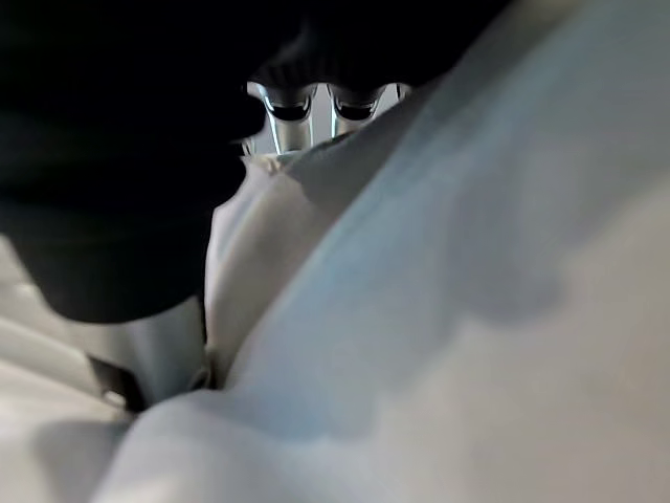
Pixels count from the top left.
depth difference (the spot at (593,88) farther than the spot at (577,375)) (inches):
1.2
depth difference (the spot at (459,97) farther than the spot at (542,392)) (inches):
1.2
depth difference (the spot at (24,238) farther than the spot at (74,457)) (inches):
1.0
